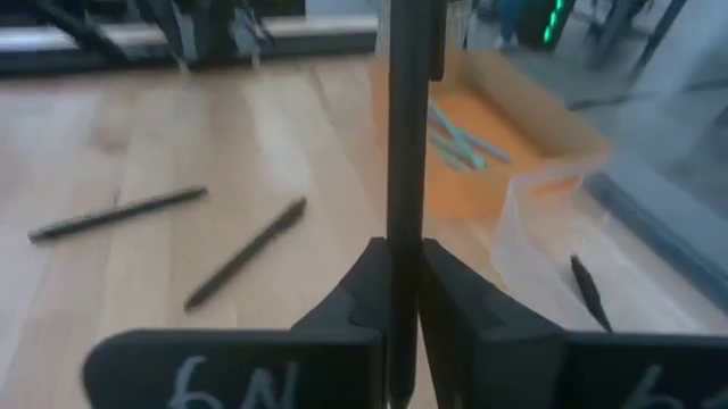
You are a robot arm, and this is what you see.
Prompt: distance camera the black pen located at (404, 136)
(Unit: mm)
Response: about 86 millimetres

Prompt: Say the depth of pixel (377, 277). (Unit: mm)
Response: about 80 millimetres

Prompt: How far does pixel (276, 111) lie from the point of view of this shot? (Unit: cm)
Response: about 51.0 centimetres

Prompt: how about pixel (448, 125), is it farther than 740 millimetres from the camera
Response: no

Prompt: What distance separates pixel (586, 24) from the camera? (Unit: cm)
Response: about 326.9 centimetres

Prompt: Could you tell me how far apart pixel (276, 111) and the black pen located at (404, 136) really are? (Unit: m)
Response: about 0.456 metres

